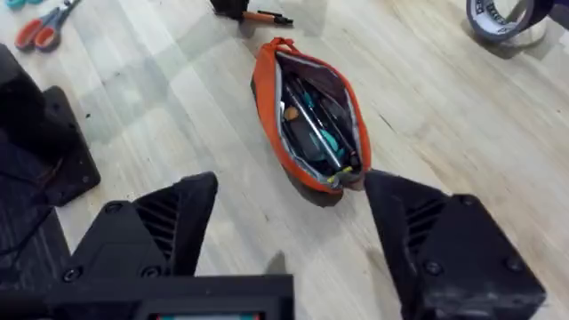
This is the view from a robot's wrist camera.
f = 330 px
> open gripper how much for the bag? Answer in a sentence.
The width of the bag is 112 millimetres.
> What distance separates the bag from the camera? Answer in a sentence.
The range from the camera to the bag is 419 millimetres.
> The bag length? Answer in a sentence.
In the real world, the longest dimension of the bag is about 217 millimetres.
